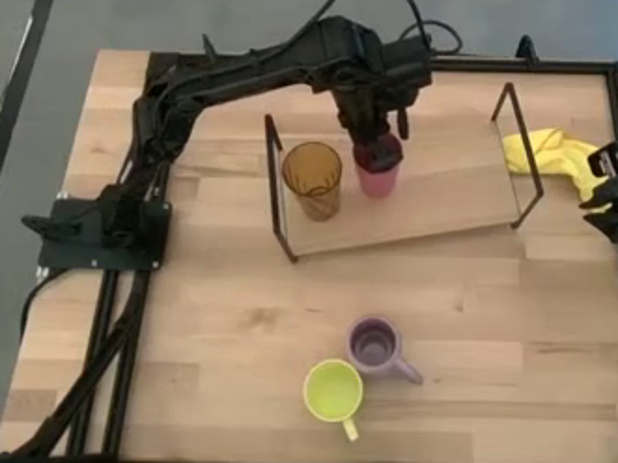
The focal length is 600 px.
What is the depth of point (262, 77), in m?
0.680
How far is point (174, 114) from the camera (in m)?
0.693
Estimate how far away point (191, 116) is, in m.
0.705
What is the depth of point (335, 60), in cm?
66.8
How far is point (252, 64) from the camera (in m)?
0.686
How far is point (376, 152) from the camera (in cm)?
81.4
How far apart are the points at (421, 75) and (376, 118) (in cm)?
11.6
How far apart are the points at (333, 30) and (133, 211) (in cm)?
45.3
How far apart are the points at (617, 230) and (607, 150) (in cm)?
11.4
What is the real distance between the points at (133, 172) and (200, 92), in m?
0.202
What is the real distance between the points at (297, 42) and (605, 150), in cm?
45.0
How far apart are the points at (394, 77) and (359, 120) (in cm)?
10.1
